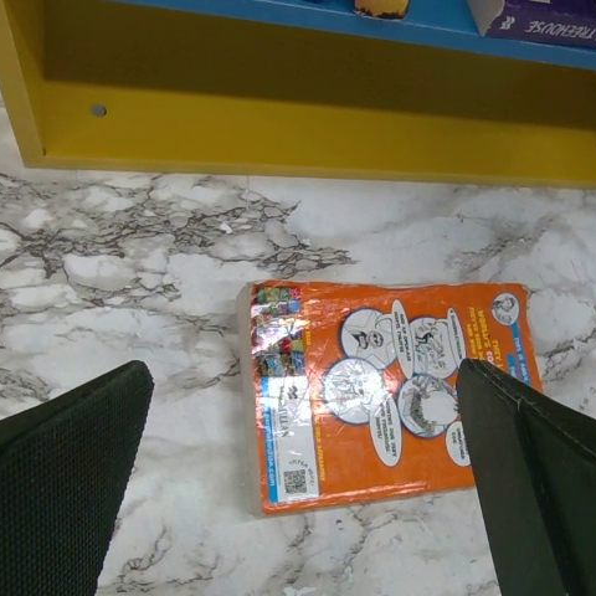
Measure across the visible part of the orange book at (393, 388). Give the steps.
Real size ≈ 12.5 cm
Opposite edges: (380, 287), (408, 494)
Size in the image = √((408 − 380)² + (494 − 287)²) = 209 px
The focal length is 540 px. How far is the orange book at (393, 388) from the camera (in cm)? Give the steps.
Depth = focal length × real size ÷ size in the image = 540 × 12.5 ÷ 209 = 32.3 cm
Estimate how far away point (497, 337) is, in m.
0.362
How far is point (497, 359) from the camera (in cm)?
35.6
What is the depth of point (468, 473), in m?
0.325
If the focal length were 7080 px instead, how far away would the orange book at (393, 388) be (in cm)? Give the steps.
Depth = focal length × real size ÷ size in the image = 7080 × 12.5 ÷ 209 = 423.4 cm
